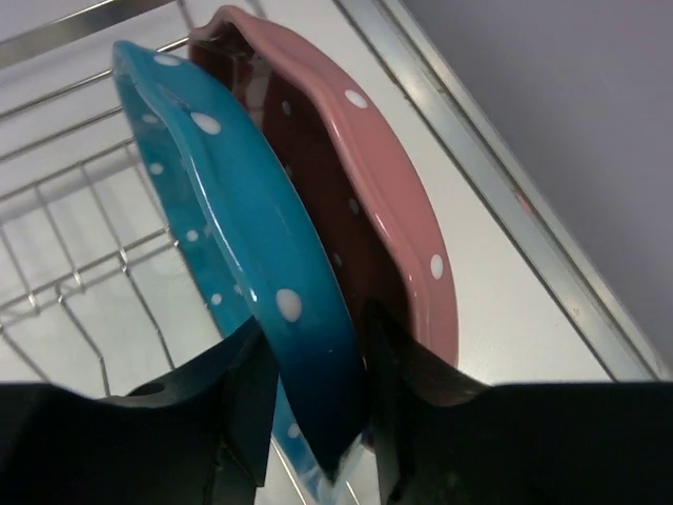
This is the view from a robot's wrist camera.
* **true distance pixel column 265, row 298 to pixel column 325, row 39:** 273 mm
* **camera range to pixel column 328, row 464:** 105 mm
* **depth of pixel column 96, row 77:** 285 mm
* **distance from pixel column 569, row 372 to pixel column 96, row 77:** 401 mm
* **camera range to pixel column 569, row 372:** 306 mm
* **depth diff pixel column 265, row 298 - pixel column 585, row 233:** -228 mm
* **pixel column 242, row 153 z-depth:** 97 mm
